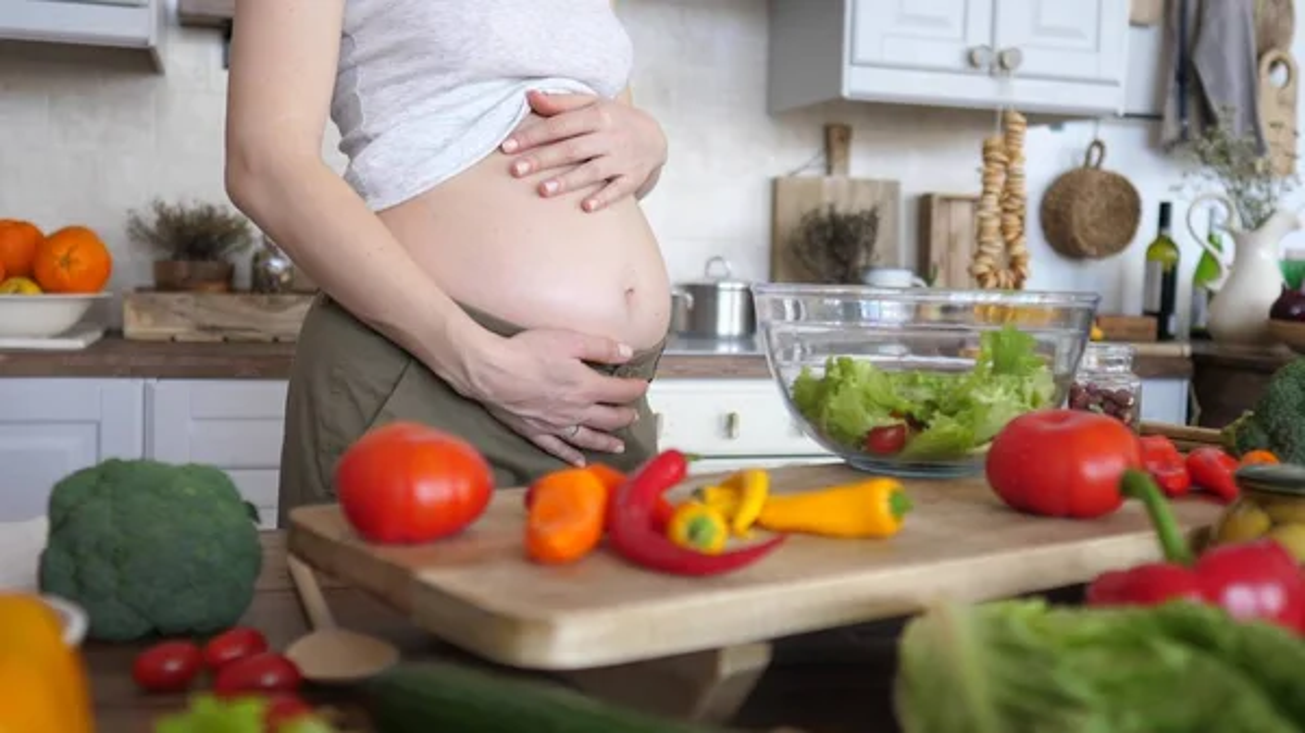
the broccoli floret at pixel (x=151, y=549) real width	12.0 cm
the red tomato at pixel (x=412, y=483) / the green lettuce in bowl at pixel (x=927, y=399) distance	52.7 cm
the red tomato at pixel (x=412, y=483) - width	8.7 cm
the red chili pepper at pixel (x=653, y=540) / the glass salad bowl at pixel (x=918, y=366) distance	55.0 cm
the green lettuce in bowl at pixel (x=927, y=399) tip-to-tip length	19.1 cm
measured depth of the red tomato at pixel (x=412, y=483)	112.5 cm
